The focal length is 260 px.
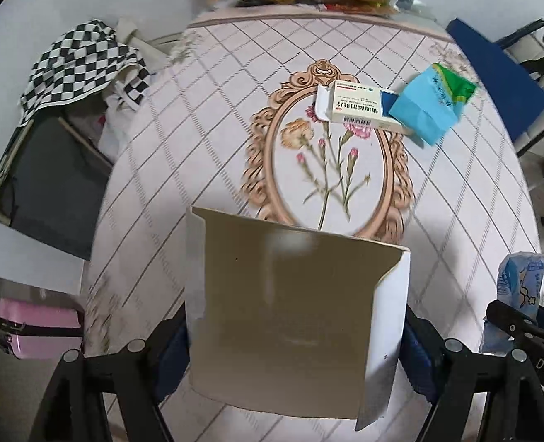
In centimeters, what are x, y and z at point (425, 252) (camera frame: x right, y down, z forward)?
(18.4, 3.8, 26.5)

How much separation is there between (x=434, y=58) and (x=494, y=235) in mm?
397

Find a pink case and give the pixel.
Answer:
(35,327)

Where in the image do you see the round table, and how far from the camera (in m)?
[208, 107], 0.367 m

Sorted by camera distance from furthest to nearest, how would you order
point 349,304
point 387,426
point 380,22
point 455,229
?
point 380,22 > point 455,229 > point 387,426 > point 349,304

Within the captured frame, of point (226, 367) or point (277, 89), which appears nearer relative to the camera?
point (226, 367)

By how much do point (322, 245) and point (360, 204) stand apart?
0.230 meters

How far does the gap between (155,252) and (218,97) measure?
25.6cm

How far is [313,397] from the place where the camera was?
78 millimetres

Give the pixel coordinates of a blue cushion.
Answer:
(499, 75)

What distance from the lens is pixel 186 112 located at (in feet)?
1.212

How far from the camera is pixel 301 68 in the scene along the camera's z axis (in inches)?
14.97

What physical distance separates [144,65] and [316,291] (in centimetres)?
91.6

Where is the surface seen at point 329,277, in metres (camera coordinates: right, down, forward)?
(0.019, 0.019, 0.081)

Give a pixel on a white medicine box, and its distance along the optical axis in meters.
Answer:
(357, 107), 0.327 meters

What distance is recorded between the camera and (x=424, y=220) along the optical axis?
0.277 meters

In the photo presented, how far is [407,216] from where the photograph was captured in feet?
0.923

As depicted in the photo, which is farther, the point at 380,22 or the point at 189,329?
the point at 380,22

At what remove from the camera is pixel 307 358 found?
0.080 meters

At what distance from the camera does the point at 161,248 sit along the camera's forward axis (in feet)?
0.981

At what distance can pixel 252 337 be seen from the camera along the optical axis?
83mm

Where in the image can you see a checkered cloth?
(80, 63)

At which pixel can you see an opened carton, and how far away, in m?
[291, 307], 0.082 m
